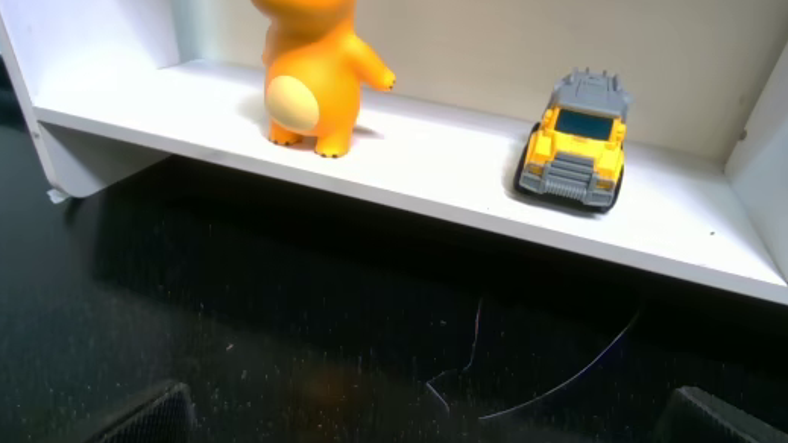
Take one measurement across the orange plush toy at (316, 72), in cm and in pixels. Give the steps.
Real size: about 7.8 cm
Edges: (266, 79), (383, 63)
Size in the image = sqrt((383 - 266)^2 + (79 - 63)^2) = 118 px
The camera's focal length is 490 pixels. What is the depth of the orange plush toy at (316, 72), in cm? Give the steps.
Depth = focal length * real size / size in the image = 490 * 7.8 / 118 = 32.4 cm
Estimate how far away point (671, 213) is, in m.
0.323
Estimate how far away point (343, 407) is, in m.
0.281
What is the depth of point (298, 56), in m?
0.309
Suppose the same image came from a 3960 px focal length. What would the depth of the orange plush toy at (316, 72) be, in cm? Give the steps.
Depth = focal length * real size / size in the image = 3960 * 7.8 / 118 = 261.8 cm
